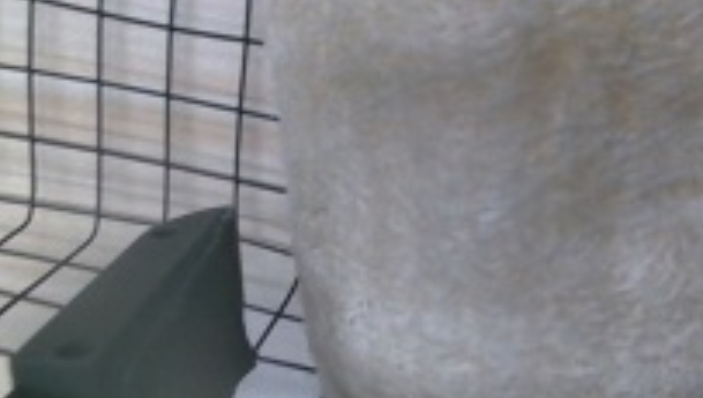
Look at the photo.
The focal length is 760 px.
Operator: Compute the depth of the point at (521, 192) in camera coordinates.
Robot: I'd estimate 6.1 centimetres.
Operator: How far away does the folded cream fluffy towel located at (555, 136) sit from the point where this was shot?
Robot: It's 5.9 centimetres away.
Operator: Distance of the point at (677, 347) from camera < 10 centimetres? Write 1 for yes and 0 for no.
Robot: 1
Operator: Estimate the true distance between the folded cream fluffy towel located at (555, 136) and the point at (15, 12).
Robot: Somewhere around 11.8 centimetres.
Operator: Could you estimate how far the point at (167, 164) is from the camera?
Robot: The point at (167, 164) sits about 14.5 centimetres away.
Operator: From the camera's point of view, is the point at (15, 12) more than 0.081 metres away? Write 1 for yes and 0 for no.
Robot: 1
